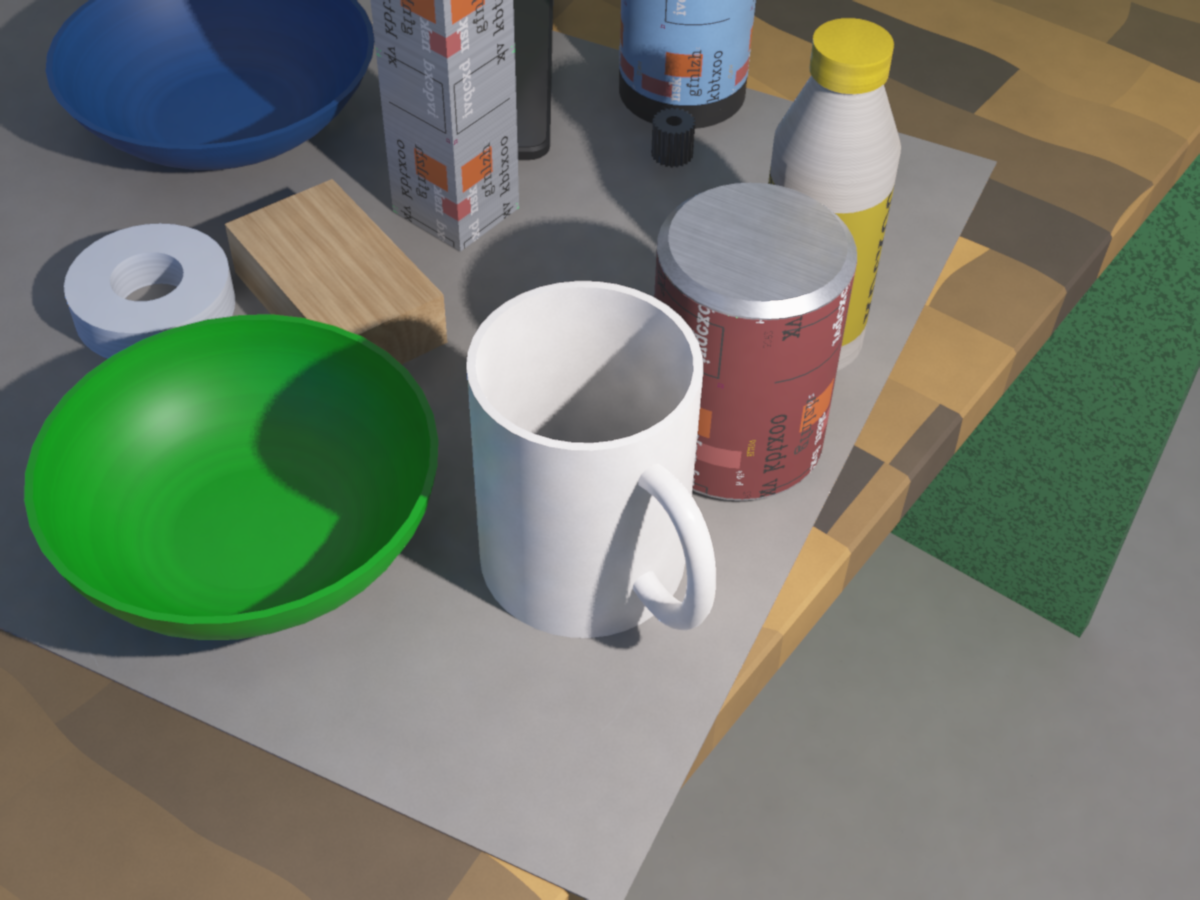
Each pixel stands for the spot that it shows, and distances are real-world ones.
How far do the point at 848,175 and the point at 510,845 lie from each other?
0.919 ft

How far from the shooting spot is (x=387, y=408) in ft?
2.084

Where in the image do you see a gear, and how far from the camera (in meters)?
(673,137), 0.768 meters

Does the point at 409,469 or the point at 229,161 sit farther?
the point at 229,161

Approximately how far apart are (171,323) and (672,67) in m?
0.275

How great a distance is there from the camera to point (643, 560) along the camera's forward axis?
571mm

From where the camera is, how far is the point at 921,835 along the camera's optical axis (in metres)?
1.339

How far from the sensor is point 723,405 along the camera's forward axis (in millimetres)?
597

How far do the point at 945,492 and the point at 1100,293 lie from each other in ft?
1.000

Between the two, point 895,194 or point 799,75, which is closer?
point 895,194

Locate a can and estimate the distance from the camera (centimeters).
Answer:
(758,329), 56.5 centimeters

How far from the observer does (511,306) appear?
560mm

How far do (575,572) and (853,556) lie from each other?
130 mm

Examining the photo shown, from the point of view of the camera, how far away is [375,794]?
552mm

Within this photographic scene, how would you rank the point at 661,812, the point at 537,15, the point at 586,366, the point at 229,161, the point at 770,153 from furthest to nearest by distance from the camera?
the point at 537,15 → the point at 770,153 → the point at 229,161 → the point at 586,366 → the point at 661,812

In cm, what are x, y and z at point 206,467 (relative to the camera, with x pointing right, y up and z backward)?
(-16.0, -0.7, -64.4)

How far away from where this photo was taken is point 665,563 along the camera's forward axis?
585 millimetres

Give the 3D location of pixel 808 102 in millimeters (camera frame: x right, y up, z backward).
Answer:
(80, 133, -604)

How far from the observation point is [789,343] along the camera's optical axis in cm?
57.2
